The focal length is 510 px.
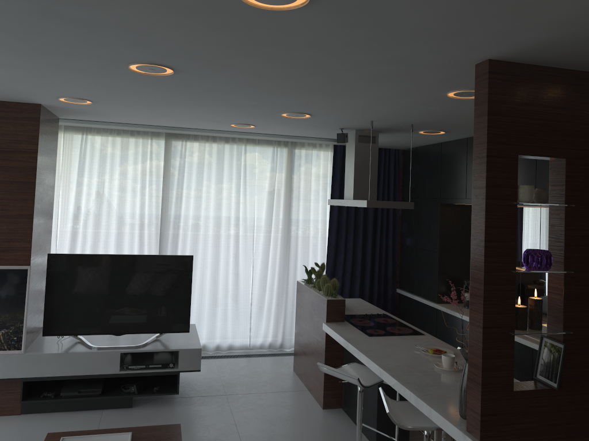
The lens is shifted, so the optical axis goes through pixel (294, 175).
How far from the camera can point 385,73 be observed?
280cm

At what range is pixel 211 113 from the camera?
437 cm

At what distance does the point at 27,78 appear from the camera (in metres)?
3.29

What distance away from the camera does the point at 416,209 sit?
6.16 meters

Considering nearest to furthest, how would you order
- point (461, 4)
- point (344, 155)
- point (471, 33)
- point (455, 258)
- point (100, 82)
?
point (461, 4)
point (471, 33)
point (100, 82)
point (455, 258)
point (344, 155)

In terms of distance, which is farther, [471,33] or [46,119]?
[46,119]

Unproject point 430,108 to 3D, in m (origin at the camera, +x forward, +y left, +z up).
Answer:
(3.73, -1.00, 0.49)

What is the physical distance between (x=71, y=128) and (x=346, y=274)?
368 cm

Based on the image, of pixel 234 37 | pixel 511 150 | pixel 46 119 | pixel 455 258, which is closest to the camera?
pixel 234 37

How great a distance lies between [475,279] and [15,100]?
3.72m

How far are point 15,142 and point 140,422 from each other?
98.5 inches

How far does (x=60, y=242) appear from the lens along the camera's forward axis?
5620 mm

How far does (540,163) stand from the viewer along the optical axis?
4.17 m

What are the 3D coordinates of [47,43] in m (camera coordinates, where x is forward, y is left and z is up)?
(2.49, 1.21, 0.64)

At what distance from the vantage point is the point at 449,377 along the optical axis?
3199mm

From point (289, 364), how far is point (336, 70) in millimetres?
3958

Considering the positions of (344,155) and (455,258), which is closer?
(455,258)

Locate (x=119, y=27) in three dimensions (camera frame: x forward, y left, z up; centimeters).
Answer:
(220, 76, 64)

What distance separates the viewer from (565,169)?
2518mm

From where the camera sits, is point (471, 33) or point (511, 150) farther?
point (511, 150)

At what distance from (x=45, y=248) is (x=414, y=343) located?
339cm

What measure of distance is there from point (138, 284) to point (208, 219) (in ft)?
5.24

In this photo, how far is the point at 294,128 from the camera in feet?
16.6
